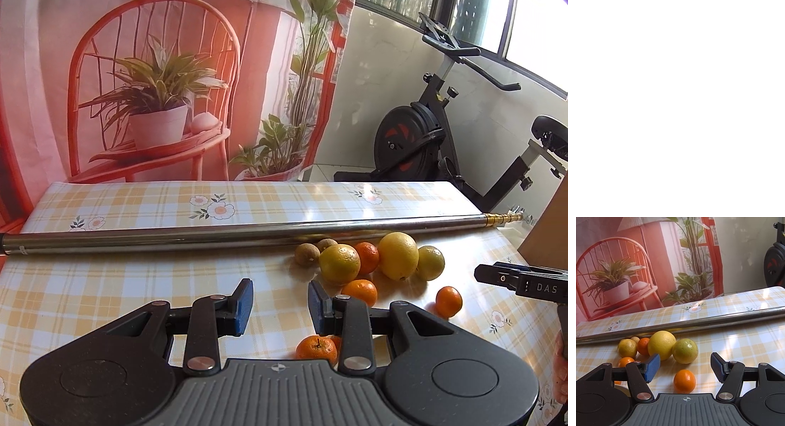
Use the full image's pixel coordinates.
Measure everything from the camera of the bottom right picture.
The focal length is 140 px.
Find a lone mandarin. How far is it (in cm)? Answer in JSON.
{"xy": [684, 381], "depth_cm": 19.7}
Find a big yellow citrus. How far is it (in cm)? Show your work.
Pixel: (662, 345)
Opposite edges: (649, 340), (672, 349)
Size in the image = √((672 − 649)² + (349 − 340)²) = 25 px
Actual size ≈ 4.7 cm
Depth = focal length × actual size ÷ size in the image = 140 × 4.7 ÷ 25 = 26.3 cm
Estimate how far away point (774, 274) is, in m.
0.919
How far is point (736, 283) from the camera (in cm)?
131.1
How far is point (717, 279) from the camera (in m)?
0.937
